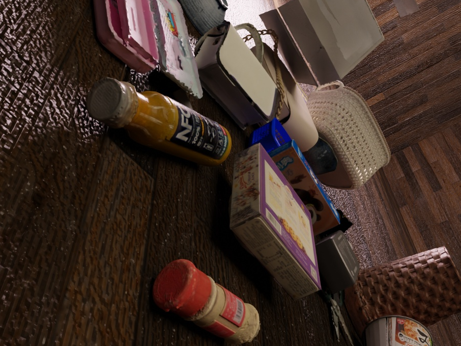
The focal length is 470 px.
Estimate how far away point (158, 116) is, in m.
0.448
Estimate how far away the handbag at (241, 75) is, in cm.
77.3
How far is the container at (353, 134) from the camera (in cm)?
110.6
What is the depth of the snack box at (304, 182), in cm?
72.0
